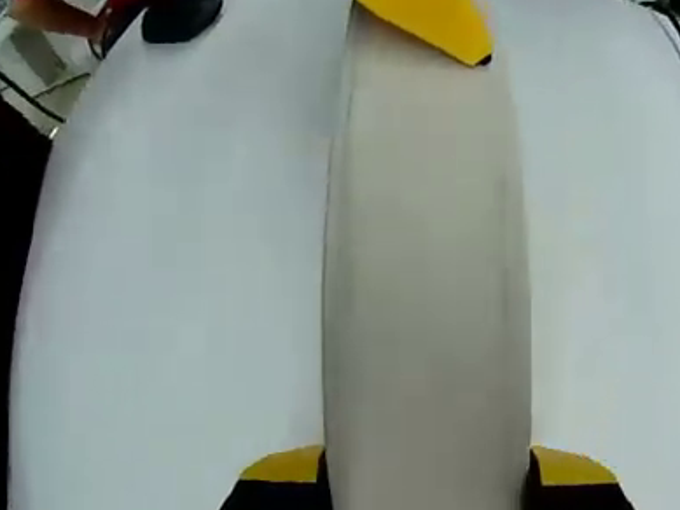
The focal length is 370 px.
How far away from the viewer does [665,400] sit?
0.112m

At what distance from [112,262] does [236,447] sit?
0.132 m

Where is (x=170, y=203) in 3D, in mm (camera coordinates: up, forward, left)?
(31, 200, 100)

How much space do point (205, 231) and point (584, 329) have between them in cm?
19.1

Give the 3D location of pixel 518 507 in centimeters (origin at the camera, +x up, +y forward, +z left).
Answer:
(-7.3, 7.9, -4.8)

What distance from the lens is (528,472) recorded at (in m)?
0.083

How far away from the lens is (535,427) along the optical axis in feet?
0.408

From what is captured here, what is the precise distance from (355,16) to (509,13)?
6.86 inches

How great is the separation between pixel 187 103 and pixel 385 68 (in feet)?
0.557

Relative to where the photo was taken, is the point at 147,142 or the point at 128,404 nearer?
the point at 128,404

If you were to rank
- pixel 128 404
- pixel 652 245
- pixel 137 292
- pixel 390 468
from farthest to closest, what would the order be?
pixel 137 292
pixel 128 404
pixel 652 245
pixel 390 468

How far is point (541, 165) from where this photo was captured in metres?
0.167

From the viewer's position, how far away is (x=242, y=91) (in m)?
0.222

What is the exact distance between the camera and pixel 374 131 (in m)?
0.116

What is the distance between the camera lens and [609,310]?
13.5 centimetres

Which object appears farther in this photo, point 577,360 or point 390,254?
point 577,360

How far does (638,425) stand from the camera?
4.42 inches
